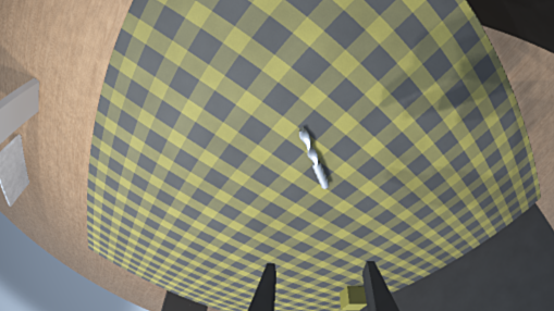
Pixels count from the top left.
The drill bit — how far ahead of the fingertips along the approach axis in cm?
11.6 cm
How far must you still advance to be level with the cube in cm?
10.4 cm
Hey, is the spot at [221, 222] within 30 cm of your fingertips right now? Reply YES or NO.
YES
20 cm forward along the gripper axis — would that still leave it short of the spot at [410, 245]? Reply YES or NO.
NO
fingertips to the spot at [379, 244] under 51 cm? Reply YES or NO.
YES
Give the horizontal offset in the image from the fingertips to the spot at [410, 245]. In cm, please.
right: 15.4 cm
